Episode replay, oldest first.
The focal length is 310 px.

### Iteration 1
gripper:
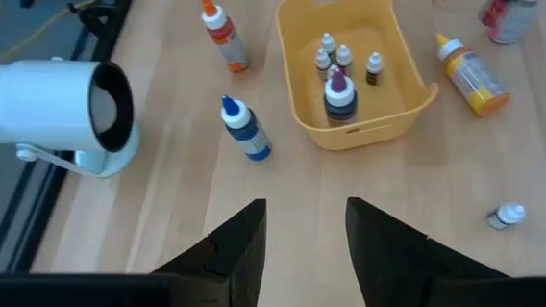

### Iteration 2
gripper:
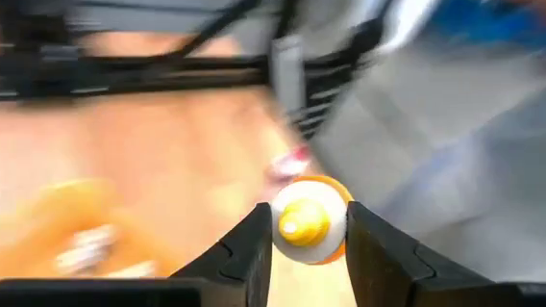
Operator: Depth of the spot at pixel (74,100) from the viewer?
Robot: 47.0 cm.
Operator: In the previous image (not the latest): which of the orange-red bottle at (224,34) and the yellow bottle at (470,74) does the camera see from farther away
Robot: The orange-red bottle.
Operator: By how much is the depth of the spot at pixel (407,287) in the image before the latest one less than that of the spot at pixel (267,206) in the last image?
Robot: 3.2 cm.
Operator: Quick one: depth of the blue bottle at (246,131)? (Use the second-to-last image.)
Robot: 33.4 cm.
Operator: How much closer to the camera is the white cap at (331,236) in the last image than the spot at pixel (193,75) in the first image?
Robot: 39.1 cm.
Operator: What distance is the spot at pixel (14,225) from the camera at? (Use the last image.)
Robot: 26.3 cm.
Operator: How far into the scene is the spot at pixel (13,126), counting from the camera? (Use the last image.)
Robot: 40.8 cm.
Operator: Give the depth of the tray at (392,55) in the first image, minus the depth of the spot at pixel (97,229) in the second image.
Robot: 5.3 cm.
